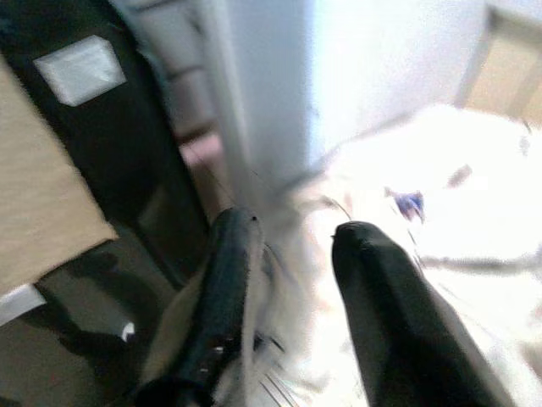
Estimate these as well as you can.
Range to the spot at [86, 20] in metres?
Looks like 0.310 metres.
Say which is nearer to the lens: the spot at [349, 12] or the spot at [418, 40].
It's the spot at [349, 12].
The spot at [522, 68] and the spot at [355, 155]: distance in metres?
approx 0.199 metres
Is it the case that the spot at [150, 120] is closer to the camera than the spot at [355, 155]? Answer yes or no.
No.
